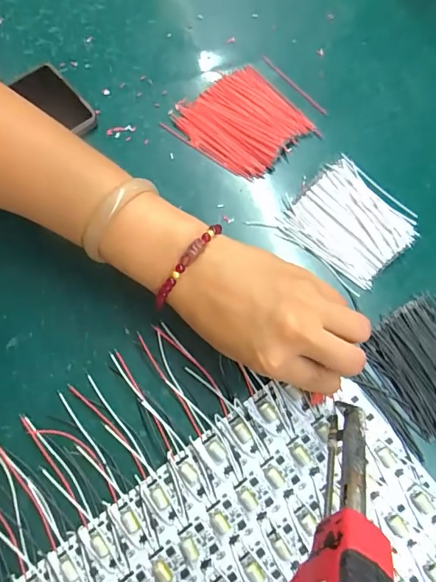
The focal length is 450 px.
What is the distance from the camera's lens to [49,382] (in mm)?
314

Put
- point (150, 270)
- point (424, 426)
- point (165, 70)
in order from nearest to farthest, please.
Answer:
1. point (150, 270)
2. point (424, 426)
3. point (165, 70)

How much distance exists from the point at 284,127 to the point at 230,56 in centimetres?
9.7

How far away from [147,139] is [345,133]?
0.169 m

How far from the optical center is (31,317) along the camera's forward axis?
12.83 inches

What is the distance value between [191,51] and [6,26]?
0.171m

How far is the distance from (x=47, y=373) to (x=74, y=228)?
4.35 inches

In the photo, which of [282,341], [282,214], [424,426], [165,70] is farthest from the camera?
[165,70]

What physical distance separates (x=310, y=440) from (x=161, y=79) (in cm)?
32.4

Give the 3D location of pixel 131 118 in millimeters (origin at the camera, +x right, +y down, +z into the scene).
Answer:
(-74, -148, 381)

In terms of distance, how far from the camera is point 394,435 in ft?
1.008

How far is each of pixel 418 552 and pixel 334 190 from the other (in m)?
0.257

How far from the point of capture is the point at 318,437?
1.002ft

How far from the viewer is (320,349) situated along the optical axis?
24.9 cm

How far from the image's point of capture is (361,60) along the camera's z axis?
40.5 centimetres

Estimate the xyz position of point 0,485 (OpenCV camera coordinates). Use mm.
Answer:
(-143, 127, 292)

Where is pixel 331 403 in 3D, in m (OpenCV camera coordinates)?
(0.080, 0.079, 0.314)

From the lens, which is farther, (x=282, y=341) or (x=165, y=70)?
(x=165, y=70)

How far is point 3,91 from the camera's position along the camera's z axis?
0.881 feet

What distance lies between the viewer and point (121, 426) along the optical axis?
0.307m

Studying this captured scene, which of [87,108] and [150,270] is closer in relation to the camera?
[150,270]

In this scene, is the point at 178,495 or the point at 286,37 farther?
the point at 286,37

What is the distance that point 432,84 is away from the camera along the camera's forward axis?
397 millimetres
